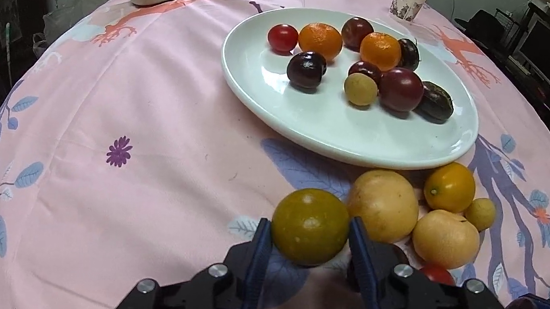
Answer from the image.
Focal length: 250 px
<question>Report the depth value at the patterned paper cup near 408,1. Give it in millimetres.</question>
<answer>~385 mm.</answer>
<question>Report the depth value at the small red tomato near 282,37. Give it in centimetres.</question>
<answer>~22.7 cm.</answer>
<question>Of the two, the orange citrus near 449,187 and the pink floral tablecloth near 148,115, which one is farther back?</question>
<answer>The pink floral tablecloth.</answer>
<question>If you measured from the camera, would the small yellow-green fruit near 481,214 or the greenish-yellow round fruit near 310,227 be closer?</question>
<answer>The greenish-yellow round fruit.</answer>
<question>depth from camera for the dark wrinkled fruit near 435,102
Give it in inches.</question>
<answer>~8.1 in.</answer>
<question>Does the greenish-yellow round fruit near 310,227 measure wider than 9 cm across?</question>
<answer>No.</answer>
